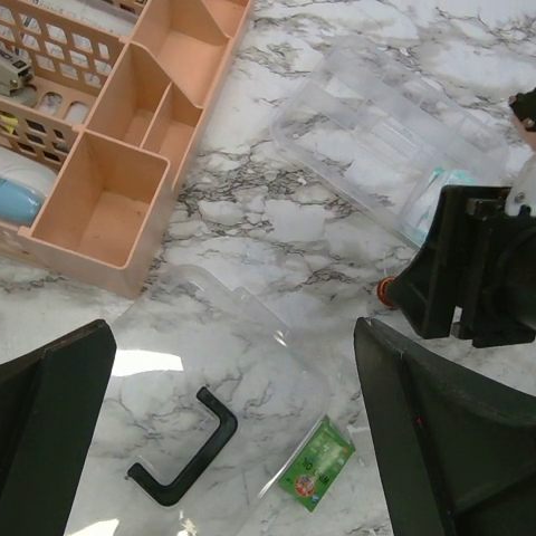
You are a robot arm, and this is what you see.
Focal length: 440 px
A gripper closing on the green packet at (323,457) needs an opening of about 0.03 metres.
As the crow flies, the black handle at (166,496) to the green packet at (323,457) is 0.12 metres.
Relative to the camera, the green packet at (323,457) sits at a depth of 0.32 metres.
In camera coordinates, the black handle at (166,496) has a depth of 0.30 metres.
